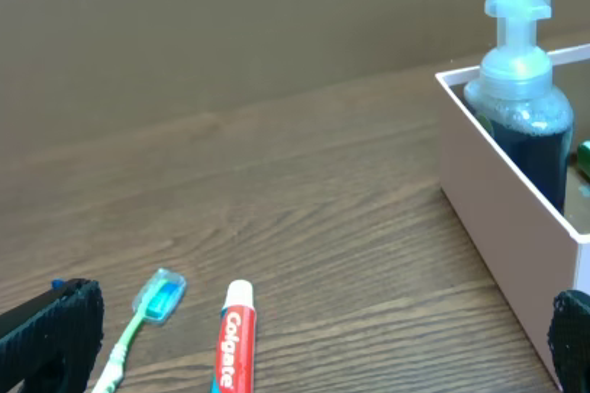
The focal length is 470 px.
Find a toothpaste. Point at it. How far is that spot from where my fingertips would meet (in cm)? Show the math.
Where the fingertips would meet: pixel (322, 307), depth ≈ 9.5 cm
Toothpaste: pixel (235, 342), depth ≈ 27.2 cm
Forward = object depth − fingertip depth = 27.2 − 9.5 = 17.7 cm
Right of the fingertips ≈ -5.2 cm
Down from the fingertips ≈ 8.3 cm
Straight-line distance = √(forward² + right² + down²) = √(17.7² + (-5.2)² + 8.3²) = 20.2 cm
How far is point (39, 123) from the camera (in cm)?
58.1
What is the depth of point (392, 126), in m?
0.498
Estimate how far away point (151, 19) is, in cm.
54.4
